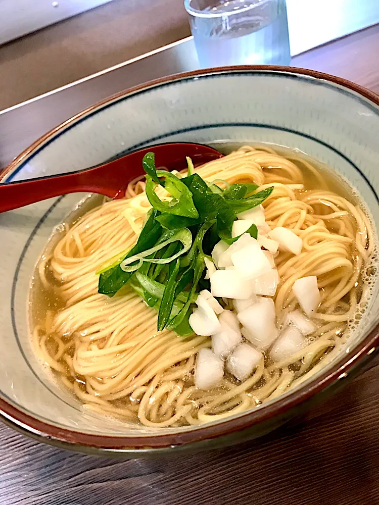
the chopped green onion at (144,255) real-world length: 33 mm
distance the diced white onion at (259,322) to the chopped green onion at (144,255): 58 mm
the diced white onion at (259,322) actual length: 22 mm
